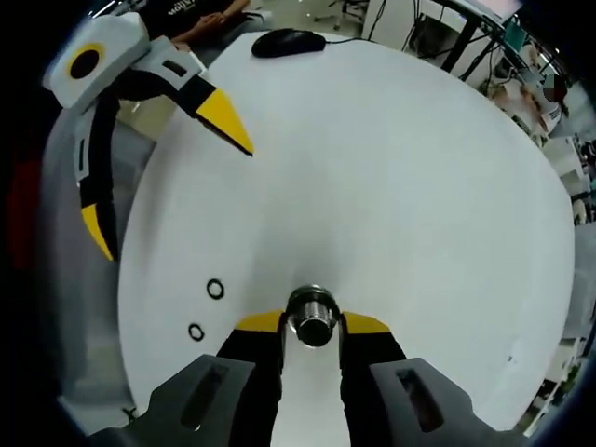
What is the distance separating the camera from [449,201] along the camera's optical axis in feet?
0.54

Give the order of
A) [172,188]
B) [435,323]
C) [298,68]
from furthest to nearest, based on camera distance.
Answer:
[298,68], [172,188], [435,323]

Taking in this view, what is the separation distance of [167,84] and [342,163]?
16.0 centimetres

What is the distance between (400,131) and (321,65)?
5.57 inches

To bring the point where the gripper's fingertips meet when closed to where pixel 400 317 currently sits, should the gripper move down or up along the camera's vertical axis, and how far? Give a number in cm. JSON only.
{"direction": "down", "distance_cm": 1.9}

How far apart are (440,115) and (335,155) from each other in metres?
0.17

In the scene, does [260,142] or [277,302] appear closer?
[277,302]

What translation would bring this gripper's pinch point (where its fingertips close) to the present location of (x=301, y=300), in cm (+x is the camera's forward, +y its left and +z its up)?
(0.3, 0.6, 1.2)

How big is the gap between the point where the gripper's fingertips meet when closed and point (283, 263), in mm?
52

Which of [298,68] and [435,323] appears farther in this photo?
[298,68]

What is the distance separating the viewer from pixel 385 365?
0.05 meters

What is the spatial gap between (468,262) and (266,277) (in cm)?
20.7

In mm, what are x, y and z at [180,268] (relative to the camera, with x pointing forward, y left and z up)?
(161, 120, -39)

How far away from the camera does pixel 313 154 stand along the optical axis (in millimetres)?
175

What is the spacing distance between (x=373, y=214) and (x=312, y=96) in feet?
0.49

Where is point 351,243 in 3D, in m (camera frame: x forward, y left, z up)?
(0.162, -0.039, -0.013)

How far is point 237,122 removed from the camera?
0.334 feet

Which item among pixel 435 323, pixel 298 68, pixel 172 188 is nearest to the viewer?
pixel 435 323

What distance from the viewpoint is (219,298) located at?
0.15 meters

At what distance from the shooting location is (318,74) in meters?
0.20

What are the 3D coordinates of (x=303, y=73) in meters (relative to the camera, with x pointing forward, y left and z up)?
(0.197, 0.002, 0.198)

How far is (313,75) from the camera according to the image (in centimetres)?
19.5

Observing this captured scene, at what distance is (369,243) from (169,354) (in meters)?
0.24

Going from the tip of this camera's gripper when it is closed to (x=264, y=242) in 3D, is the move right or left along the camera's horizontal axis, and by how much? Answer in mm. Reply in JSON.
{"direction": "left", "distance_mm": 37}

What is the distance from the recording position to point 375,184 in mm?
170

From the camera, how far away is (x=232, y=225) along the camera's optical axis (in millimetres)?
166

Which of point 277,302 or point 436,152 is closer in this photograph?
point 277,302
